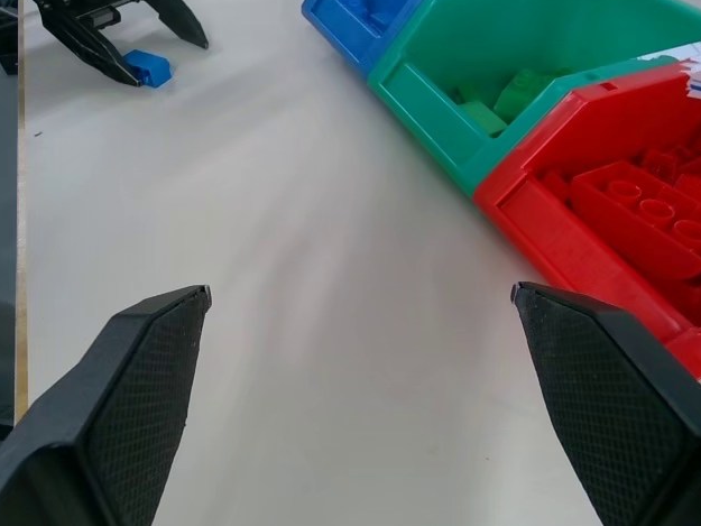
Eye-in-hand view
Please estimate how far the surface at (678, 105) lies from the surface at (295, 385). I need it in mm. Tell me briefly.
The real-world distance between the surface at (678, 105) and the surface at (295, 385) is approximately 229 millimetres.
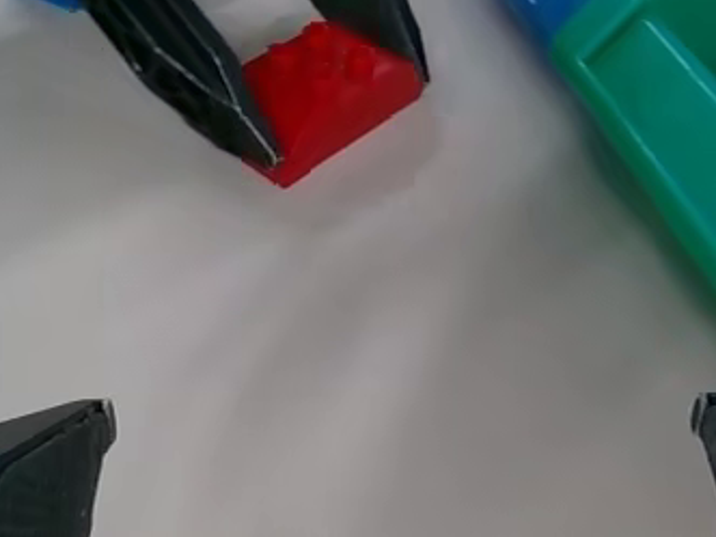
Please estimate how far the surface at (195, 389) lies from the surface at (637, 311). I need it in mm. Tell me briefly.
The real-world distance between the surface at (195, 389) and the surface at (637, 311) is approximately 111 millimetres.
